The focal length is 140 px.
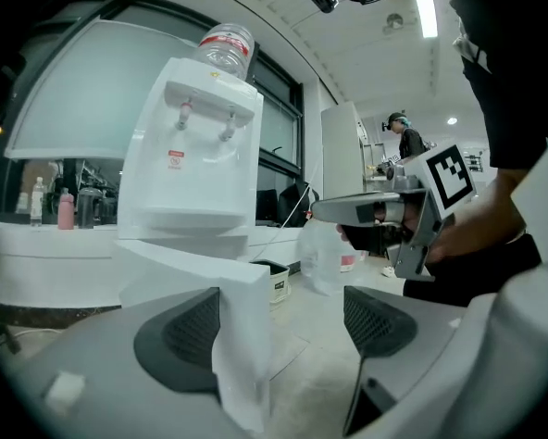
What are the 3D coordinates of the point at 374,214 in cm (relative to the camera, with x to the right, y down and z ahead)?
(10.3, -0.6, 12.4)

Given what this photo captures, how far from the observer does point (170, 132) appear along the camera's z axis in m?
0.240

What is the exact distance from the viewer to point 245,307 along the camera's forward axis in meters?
0.080

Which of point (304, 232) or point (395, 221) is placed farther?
point (304, 232)

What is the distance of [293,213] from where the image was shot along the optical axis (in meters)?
1.146

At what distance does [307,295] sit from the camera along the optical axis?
72.4cm

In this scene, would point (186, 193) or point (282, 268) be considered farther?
point (282, 268)

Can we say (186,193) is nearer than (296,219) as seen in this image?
Yes

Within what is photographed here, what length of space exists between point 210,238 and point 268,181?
1192 mm

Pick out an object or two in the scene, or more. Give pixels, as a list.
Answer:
- ceiling strip light (428, 11)

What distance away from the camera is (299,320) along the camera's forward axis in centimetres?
51.2

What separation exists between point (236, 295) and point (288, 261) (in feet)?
3.257

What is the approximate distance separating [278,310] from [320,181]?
51.61 inches

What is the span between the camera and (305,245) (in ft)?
3.414

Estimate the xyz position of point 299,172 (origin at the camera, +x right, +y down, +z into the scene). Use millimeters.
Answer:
(302, -563, 1612)

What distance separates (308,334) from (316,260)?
454 millimetres

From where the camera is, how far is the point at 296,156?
1.610 meters

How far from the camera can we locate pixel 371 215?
12.5 centimetres
